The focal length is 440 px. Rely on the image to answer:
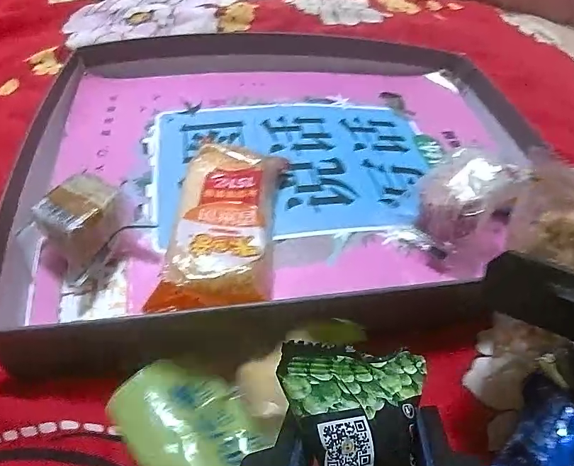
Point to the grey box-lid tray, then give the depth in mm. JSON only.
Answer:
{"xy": [22, 180], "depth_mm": 187}

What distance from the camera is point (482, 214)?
19.1 cm

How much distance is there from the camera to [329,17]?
1.222 feet

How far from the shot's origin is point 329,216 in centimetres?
21.7

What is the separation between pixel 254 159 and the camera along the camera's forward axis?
201 millimetres

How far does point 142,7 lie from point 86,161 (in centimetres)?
22.2

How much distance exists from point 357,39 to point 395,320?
0.786 ft

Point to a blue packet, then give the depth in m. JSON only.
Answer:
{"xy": [568, 458], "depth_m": 0.120}

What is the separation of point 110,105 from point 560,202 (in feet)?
0.861

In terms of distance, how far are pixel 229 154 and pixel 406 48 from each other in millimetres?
205

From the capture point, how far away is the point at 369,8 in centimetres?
42.1

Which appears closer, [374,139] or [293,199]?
[293,199]

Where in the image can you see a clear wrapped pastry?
[458,200]

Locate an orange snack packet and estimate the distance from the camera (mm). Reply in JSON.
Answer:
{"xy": [221, 229], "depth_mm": 173}

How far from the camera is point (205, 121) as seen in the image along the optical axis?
0.869ft

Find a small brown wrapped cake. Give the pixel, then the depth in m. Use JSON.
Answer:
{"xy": [79, 212], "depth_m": 0.166}

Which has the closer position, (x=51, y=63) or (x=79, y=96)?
(x=79, y=96)

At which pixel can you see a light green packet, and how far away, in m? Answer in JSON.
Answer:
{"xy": [178, 429], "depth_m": 0.130}

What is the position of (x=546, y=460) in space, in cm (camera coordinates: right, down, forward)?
(9.2, 8.1, 12.1)

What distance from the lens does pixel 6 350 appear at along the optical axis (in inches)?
5.15

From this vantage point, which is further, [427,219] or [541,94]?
[541,94]

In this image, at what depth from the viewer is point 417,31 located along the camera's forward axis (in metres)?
0.382

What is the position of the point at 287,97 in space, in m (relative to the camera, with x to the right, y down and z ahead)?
(-0.002, -0.093, 0.292)
